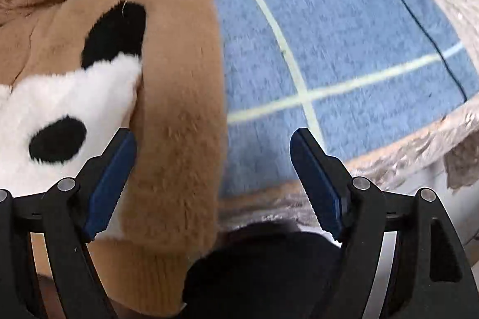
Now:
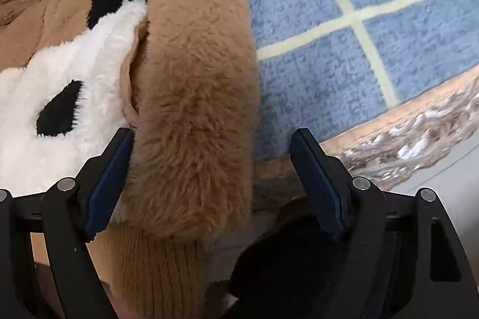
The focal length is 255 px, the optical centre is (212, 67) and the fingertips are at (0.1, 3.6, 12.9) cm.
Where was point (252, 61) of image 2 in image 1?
[222, 122]
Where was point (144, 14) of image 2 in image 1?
[140, 74]
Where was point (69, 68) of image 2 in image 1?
[63, 103]
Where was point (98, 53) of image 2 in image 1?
[95, 100]
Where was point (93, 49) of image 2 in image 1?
[89, 93]
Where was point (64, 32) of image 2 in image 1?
[55, 63]
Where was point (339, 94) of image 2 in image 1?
[285, 155]
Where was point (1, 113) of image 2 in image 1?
out of view
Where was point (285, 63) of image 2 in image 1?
[247, 128]
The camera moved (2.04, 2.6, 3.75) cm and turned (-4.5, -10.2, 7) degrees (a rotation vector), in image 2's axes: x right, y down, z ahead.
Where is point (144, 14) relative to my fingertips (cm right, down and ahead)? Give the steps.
In image 1: (140, 74)
Lens distortion: small
Corrected for the turn = (140, 74) rotated by (4.5, 10.2, -7) degrees = (187, 60)
Disparity in y = 60 - 14 = 46 px
Pixels from centre = 60 - 67 = -7 px
Depth = (focal length · move down - pixels from centre · move ahead) / disparity = (255 · 2.6 - (-7) · 3.75) / 46 = (663 - (-26.25)) / 46 = 689.25 / 46 = 15.0 cm
Right of the camera = (x - centre x) · depth / focal length = (144 - 212) · 15.0 / 255 = -4.0 cm
Down from the camera = (y - centre y) · depth / focal length = (14 - 67) · 15.0 / 255 = -3.1 cm
Offset = (right, down, depth) - fingertips = (-4.0, -3.1, 15.0) - (0.1, 3.6, 12.9) = (-4.1, -6.7, 2.1) cm
Between the fingers? no
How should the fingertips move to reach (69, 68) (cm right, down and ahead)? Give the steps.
In image 1: (63, 103)
Lens distortion: significant, but it mostly cancels in the depth
Corrected for the turn = (63, 103) rotated by (4.5, 10.2, -7) degrees = (123, 94)
Disparity in x = 123 - 69 = 54 px
Pixels from centre = 123 - 212 = -89 px
Depth = (focal length · move right - pixels from centre · move ahead) / disparity = (255 · 2.04 - (-89) · 3.75) / 54 = (520.2 - (-333.75)) / 54 = 853.95 / 54 = 15.8 cm
Right of the camera ≈ -10.0 cm
Down from the camera ≈ 0.1 cm
Offset = (right, down, depth) - fingertips = (-10.0, 0.1, 15.8) - (0.1, 3.6, 12.9) = (-10.1, -3.5, 2.9) cm
Between the fingers? no
